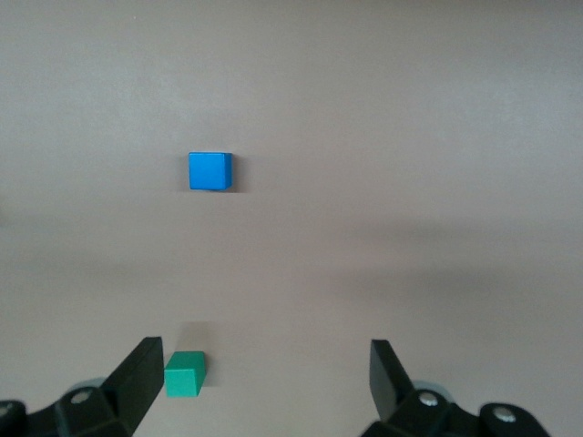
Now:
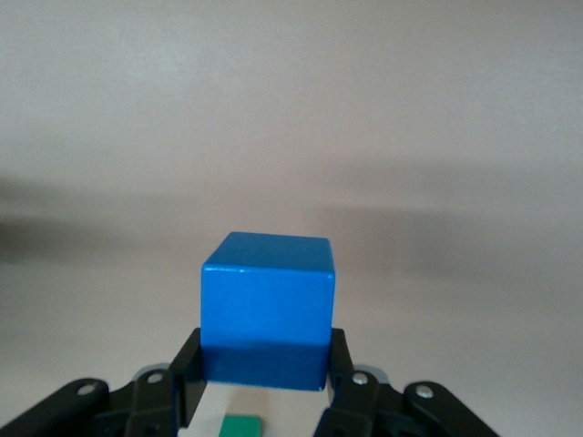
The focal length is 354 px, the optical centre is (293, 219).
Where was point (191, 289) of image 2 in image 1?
[142, 241]
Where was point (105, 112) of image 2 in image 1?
[74, 105]
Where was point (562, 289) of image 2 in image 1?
[424, 225]
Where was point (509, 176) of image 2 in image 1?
[370, 139]
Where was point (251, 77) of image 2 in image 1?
[179, 76]
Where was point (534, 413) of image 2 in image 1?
[422, 333]
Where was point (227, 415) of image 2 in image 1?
[175, 353]
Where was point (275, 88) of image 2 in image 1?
[196, 83]
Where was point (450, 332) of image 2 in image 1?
[346, 266]
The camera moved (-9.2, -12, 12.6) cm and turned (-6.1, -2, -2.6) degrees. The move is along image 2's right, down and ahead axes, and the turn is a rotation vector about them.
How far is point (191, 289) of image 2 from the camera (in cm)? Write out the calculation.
Match in image 1: (142, 241)
Lens distortion: small
Corrected for the turn = (142, 241) rotated by (6.1, 2, 2.6) degrees = (156, 197)
Parallax in y = 197 - 289 = -92 px
Pixels from centre = 197 - 219 = -22 px
Depth = (focal length * move down - pixels from centre * move ahead) / parallax = (354 * (-12) - (-22) * 12.6) / (-92) = (-4248 - (-277.2)) / (-92) = -3970.8 / (-92) = 43.2 cm
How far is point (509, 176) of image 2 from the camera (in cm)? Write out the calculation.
Match in image 1: (370, 139)
Lens distortion: small
Corrected for the turn = (370, 139) rotated by (6.1, 2, 2.6) degrees = (390, 101)
Parallax in x = 390 - 509 = -119 px
Pixels from centre = 390 - 293 = 97 px
Depth = (focal length * move right - pixels from centre * move ahead) / parallax = (354 * (-9.2) - 97 * 12.6) / (-119) = (-3256.8 - 1222.2) / (-119) = -4479 / (-119) = 37.6 cm
